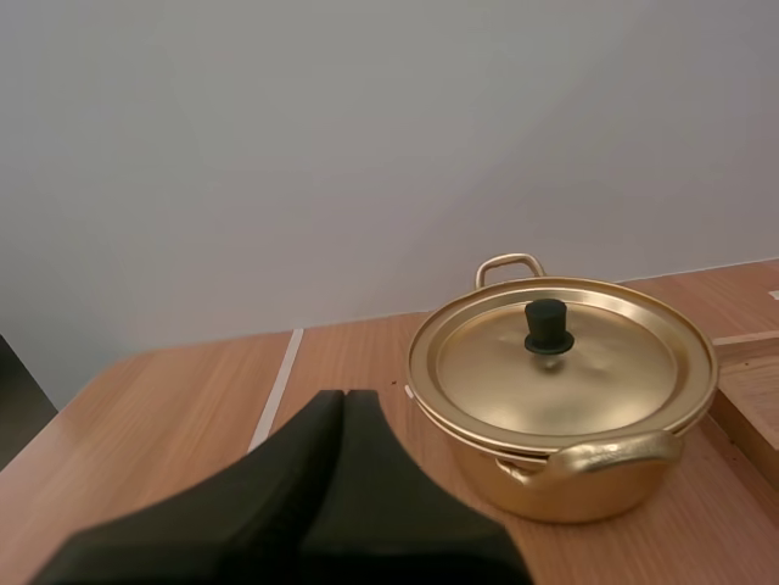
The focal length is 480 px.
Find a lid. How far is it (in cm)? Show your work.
Pixel: (542, 365)
Edge pixels: (423, 324), (698, 414)
Size in the image = sqrt((698 - 423)^2 + (414 - 324)^2) = 289 px
Real size: about 16.7 cm
Depth = focal length * real size / size in the image = 480 * 16.7 / 289 = 27.7 cm
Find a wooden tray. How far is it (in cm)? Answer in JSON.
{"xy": [745, 408], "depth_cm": 27.4}
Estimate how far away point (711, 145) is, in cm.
41.4
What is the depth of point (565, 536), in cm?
25.0
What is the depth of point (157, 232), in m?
0.46
